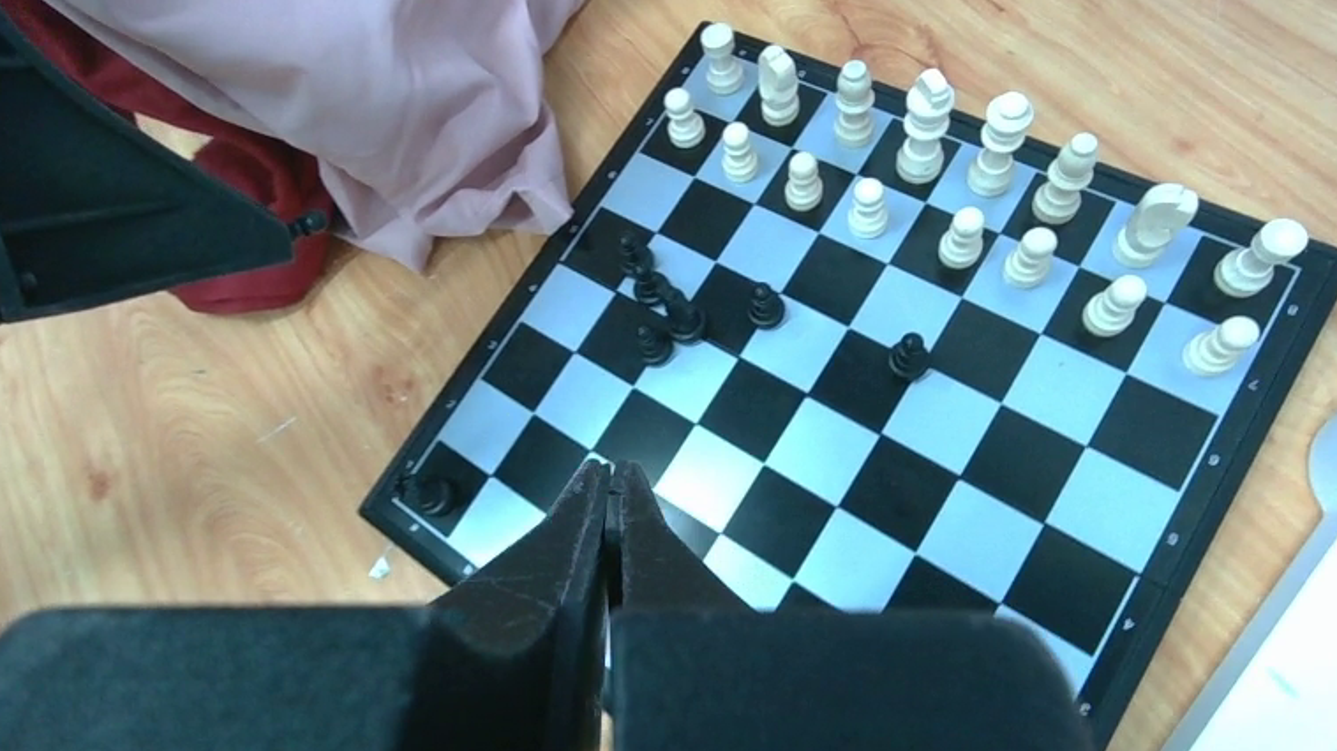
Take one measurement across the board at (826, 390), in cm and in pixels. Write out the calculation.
Real size ~ 28.2 cm
Edges: (521, 280), (1214, 531)
Size in the image = sqrt((1214 - 521)**2 + (531 - 280)**2) = 737 px
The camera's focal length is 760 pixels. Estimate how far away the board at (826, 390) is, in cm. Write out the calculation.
Distance from the camera = focal length * real size / size in the image = 760 * 28.2 / 737 = 29.1 cm
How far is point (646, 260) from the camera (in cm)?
32.6
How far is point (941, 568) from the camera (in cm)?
26.8
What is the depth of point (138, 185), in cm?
21.6
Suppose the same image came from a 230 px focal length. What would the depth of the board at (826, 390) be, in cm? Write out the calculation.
Distance from the camera = focal length * real size / size in the image = 230 * 28.2 / 737 = 8.8 cm
